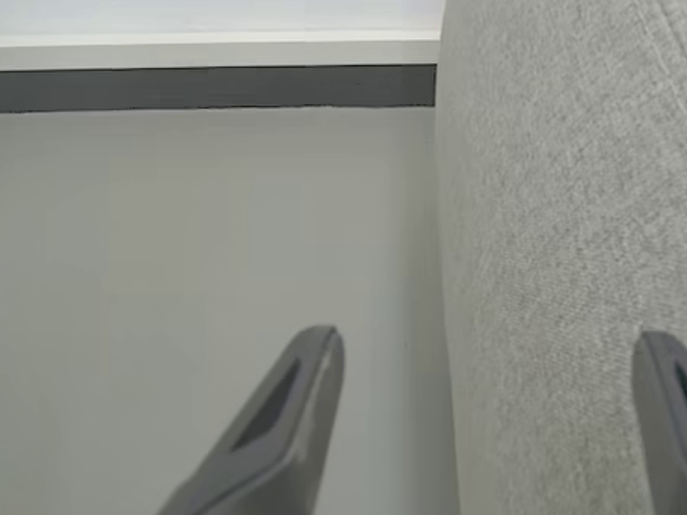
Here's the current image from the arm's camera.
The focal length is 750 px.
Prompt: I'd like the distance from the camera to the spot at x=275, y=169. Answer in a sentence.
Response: From the lens, the spot at x=275, y=169 is about 62.8 cm away.

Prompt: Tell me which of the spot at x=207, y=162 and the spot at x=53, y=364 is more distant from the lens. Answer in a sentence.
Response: Of the spot at x=207, y=162 and the spot at x=53, y=364, the one with the larger depth is the spot at x=207, y=162.

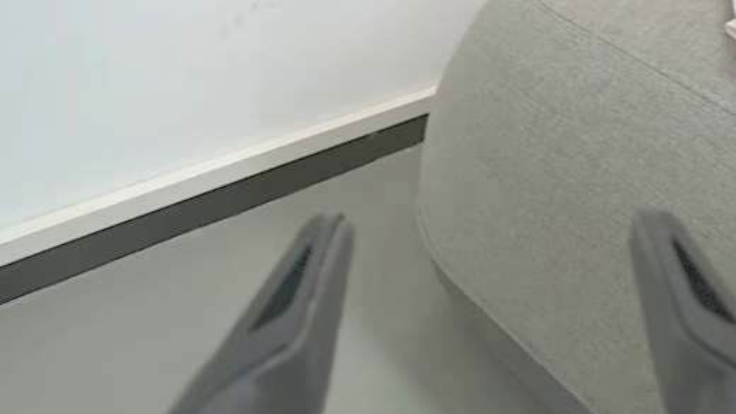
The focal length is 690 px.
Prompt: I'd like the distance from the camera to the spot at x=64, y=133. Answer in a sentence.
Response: From the lens, the spot at x=64, y=133 is about 57.2 cm away.

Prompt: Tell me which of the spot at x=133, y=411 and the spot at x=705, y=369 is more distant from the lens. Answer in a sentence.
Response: Of the spot at x=133, y=411 and the spot at x=705, y=369, the one with the larger depth is the spot at x=133, y=411.

